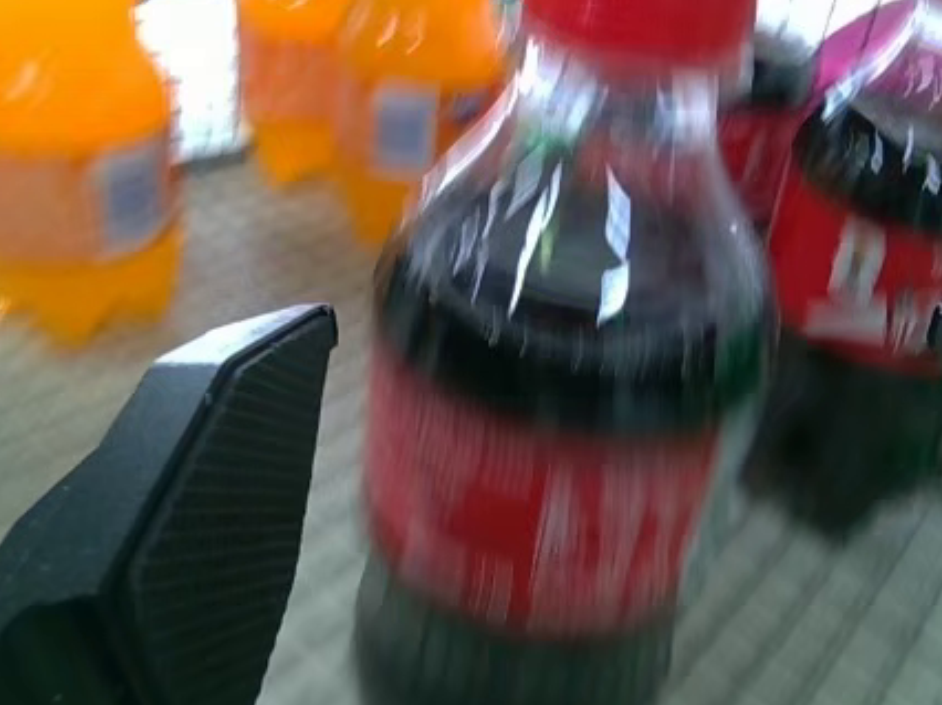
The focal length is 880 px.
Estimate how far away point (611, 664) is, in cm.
15.5
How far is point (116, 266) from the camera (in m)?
0.252
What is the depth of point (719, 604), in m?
0.215
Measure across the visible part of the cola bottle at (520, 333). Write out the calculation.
Actual span ≈ 6.0 cm
Endpoints: (375, 298), (755, 390)
Span in pixels = sqrt((755 - 375)^2 + (390 - 298)^2) = 391 px
